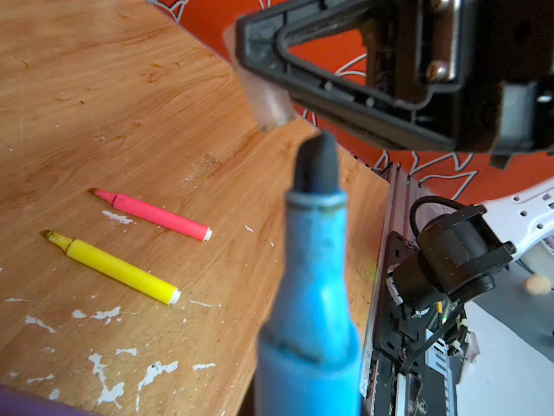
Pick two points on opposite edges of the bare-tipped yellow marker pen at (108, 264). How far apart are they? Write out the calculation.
Actual span ≈ 12.6 cm
Endpoints: (42, 232), (178, 299)
Span in the image = √((178 − 42)² + (299 − 232)²) = 152 px
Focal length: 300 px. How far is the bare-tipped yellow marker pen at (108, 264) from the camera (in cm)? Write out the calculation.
Depth = focal length × actual span ÷ span in the image = 300 × 12.6 ÷ 152 = 24.9 cm
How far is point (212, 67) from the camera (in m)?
0.547
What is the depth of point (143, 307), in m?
0.261
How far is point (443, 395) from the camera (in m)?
0.355
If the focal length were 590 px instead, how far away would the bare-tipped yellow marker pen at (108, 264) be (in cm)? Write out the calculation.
Depth = focal length × actual span ÷ span in the image = 590 × 12.6 ÷ 152 = 48.9 cm
